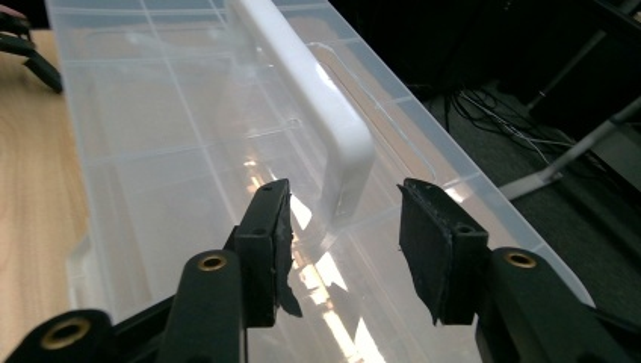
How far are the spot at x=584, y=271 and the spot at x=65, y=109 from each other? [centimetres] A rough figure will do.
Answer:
about 164 centimetres
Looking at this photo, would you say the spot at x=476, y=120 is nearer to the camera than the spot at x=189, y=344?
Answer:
no
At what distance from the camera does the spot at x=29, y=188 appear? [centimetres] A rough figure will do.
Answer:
about 29 centimetres
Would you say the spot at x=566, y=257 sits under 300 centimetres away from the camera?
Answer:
yes
